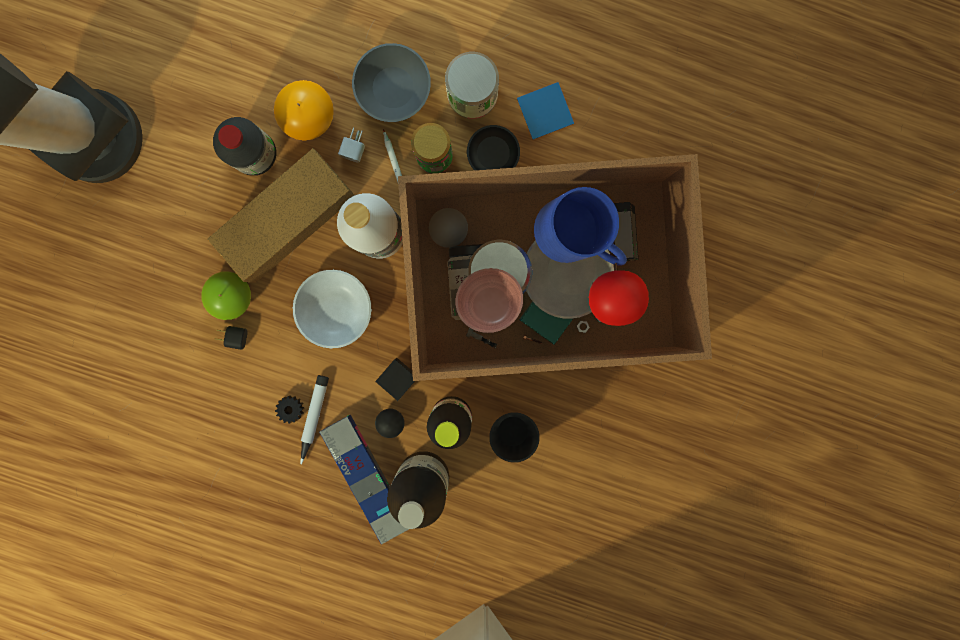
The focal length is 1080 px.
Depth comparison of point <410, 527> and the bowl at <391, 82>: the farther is the bowl at <391, 82>.
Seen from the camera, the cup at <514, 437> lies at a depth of 1.58 metres.
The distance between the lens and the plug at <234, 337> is 1.56 metres.
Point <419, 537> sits 1.59 metres from the camera.
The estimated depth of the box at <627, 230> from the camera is 1.51 metres.
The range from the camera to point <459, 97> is 1.47 metres.
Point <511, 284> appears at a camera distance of 1.44 metres.
